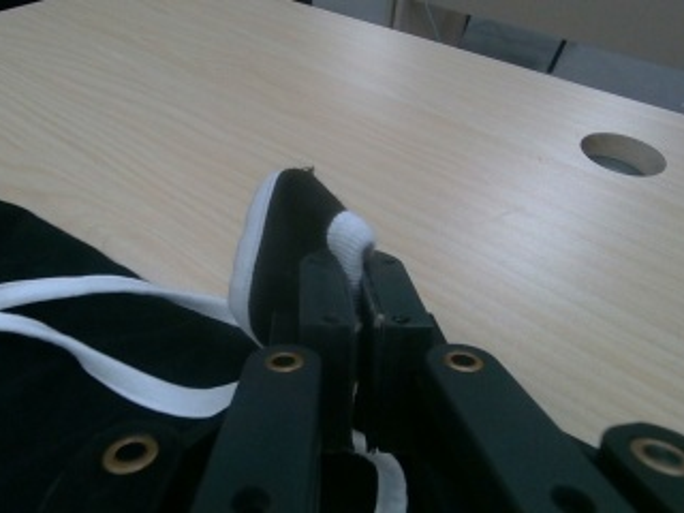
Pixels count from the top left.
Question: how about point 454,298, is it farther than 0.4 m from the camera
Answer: No.

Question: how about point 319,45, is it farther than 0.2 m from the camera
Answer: Yes.

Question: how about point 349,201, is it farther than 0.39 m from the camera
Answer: No.

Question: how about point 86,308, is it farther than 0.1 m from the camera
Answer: Yes.

